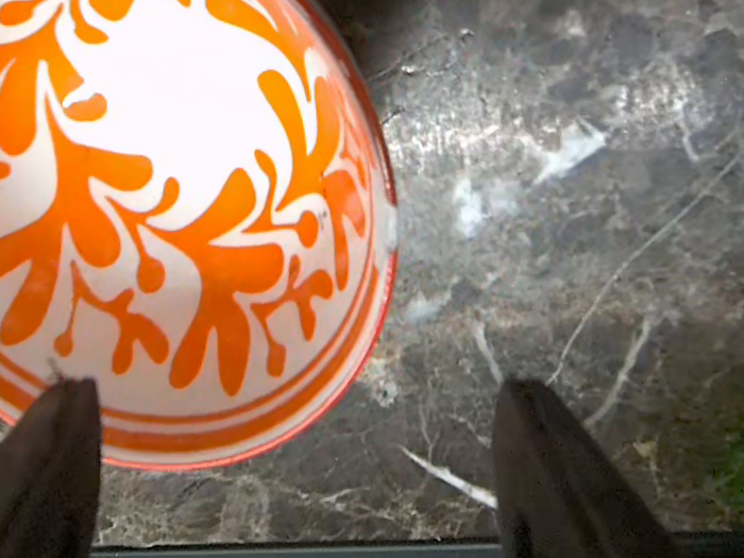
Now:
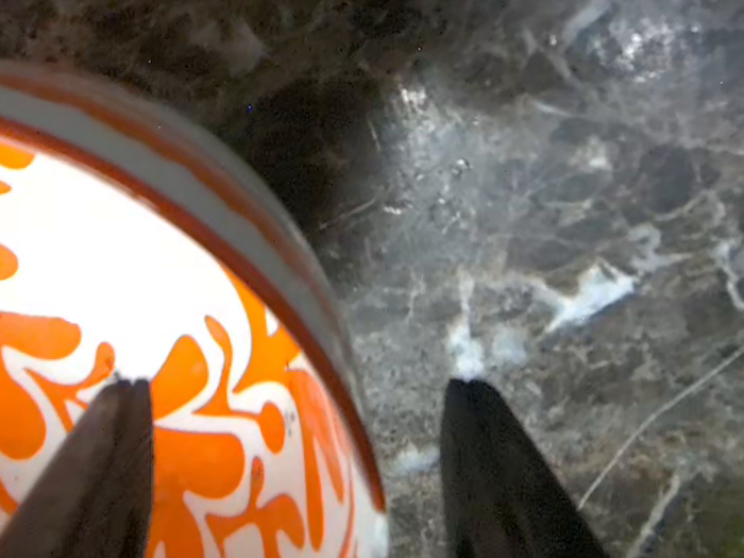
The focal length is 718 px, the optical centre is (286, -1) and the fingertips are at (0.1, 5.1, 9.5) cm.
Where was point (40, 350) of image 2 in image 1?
[119, 182]
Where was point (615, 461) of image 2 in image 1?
[594, 308]
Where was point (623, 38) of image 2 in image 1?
out of view
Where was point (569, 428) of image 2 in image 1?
[554, 276]
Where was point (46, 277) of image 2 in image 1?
[127, 121]
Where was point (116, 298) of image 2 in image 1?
[183, 138]
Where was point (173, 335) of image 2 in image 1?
[228, 169]
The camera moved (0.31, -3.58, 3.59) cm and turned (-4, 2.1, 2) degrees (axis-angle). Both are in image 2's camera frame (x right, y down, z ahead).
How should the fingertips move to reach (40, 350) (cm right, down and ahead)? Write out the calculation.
In image 1: (119, 182)
Lens distortion: small
With the camera's turn undone = (119, 182) rotated by (4, -2.1, -2) degrees = (99, 137)
Disparity in y = 137 - 350 = -213 px
Pixels from centre = 137 - (-1) = 138 px
Depth = (focal length * move down - pixels from centre * move ahead) / disparity = (718 * (-3.58) - 138 * 3.59) / (-213) = (-2570.44 - 495.42) / (-213) = -3065.86 / (-213) = 14.4 cm
Right of the camera ≈ -4.9 cm
Down from the camera ≈ 6.6 cm
Offset = (right, down, depth) - fingertips = (-4.9, 6.6, 14.4) - (0.1, 5.1, 9.5) = (-5.0, 1.5, 4.9) cm
Between the fingers? no
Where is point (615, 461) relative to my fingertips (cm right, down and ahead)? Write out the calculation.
In image 1: (594, 308)
Lens distortion: small
With the camera's turn undone = (594, 308) rotated by (4, -2.1, -2) degrees = (565, 236)
Disparity in y = 236 - 461 = -225 px
Pixels from centre = 236 - (-1) = 237 px
Depth = (focal length * move down - pixels from centre * move ahead) / disparity = (718 * (-3.58) - 237 * 3.59) / (-225) = (-2570.44 - 850.83) / (-225) = -3421.27 / (-225) = 15.2 cm
Right of the camera ≈ 7.0 cm
Down from the camera ≈ 9.1 cm
Offset = (right, down, depth) - fingertips = (7.0, 9.1, 15.2) - (0.1, 5.1, 9.5) = (6.9, 4.0, 5.7) cm
Between the fingers? no
